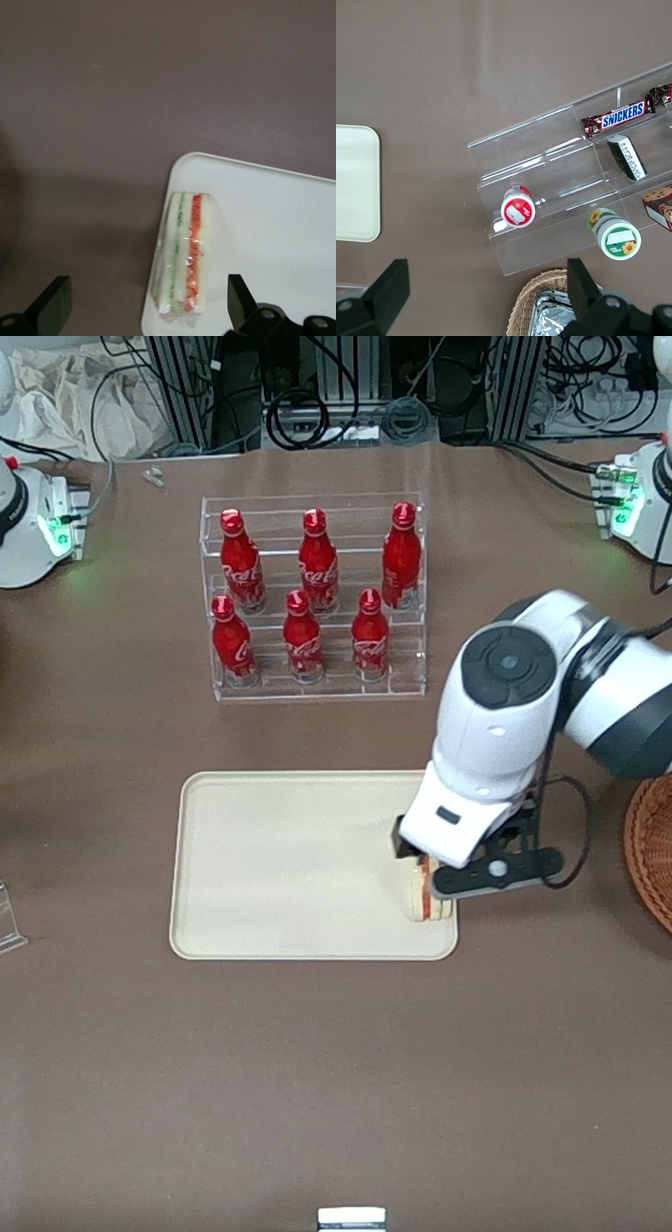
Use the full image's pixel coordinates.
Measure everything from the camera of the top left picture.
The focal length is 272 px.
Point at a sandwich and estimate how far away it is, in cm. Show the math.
Pixel: (185, 255)
Opposite edges: (175, 320), (187, 191)
Size in pixels = √((187 − 175)² + (320 − 191)²) = 130 px
Physical size ≈ 14.9 cm
Distance = focal length × physical size / size in pixels = 272 × 14.9 / 130 = 31.2 cm
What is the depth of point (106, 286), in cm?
35.9
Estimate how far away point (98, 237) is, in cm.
35.9
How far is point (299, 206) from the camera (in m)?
0.37
